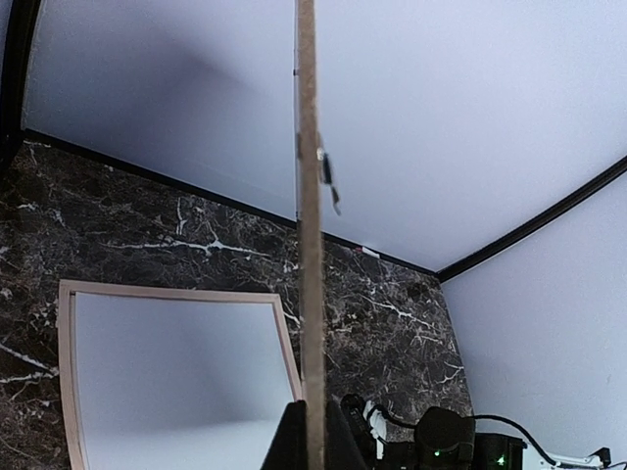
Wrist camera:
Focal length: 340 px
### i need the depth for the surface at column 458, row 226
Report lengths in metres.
0.830 metres

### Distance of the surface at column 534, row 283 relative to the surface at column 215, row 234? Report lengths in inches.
34.7 inches

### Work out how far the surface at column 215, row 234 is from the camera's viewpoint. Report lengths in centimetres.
53.9 centimetres

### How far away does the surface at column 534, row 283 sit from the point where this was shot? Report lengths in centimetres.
82.5 centimetres

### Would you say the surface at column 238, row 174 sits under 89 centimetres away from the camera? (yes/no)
yes

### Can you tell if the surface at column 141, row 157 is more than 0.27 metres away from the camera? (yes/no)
yes

